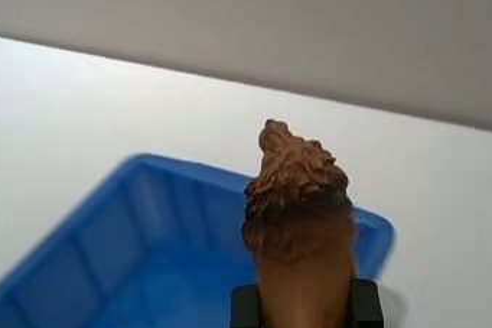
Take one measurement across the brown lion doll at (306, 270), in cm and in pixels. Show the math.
True size ≈ 2.8 cm
Edge pixels: (257, 270), (355, 270)
Apparent size = 355 - 257 = 98 px
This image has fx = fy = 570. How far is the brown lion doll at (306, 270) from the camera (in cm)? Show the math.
Depth = focal length * true size / apparent size = 570 * 2.8 / 98 = 16.3 cm
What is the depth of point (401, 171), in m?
0.445
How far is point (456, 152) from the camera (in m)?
0.457
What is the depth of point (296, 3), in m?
0.490
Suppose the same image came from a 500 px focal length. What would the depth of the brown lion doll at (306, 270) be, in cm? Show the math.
Depth = focal length * true size / apparent size = 500 * 2.8 / 98 = 14.3 cm
